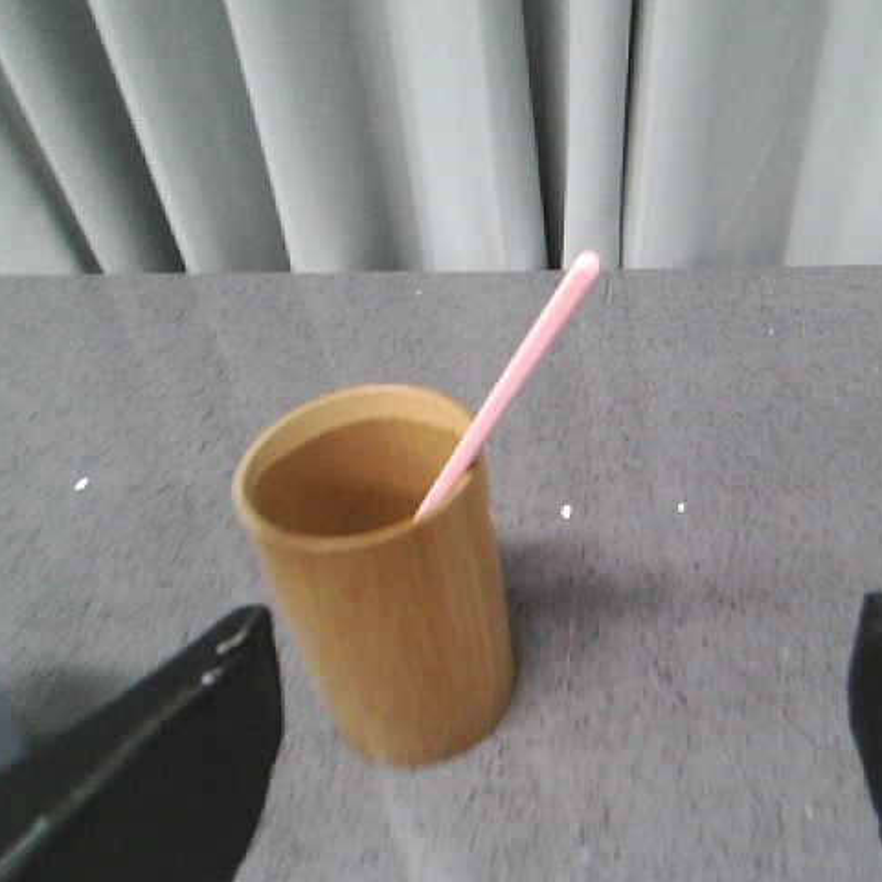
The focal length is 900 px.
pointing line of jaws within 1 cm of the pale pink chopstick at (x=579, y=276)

nope

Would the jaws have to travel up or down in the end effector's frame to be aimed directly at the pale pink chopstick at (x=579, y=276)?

Up.

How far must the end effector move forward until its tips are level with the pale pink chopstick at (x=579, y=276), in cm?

About 13.8 cm.

